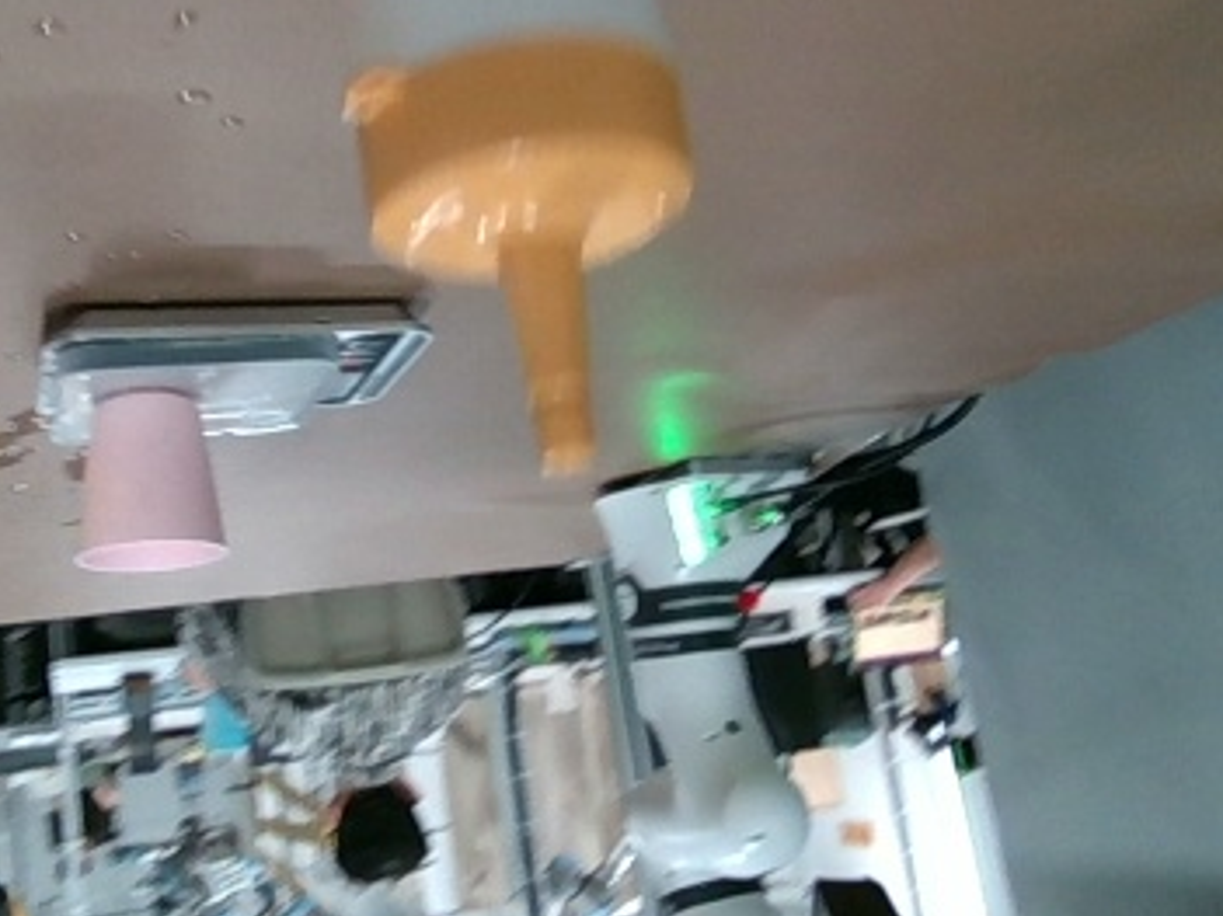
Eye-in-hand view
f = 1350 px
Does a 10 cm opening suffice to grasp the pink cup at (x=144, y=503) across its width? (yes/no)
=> Yes.
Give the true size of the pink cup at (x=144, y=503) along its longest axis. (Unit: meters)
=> 0.092
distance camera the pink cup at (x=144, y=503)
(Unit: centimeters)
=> 67.5
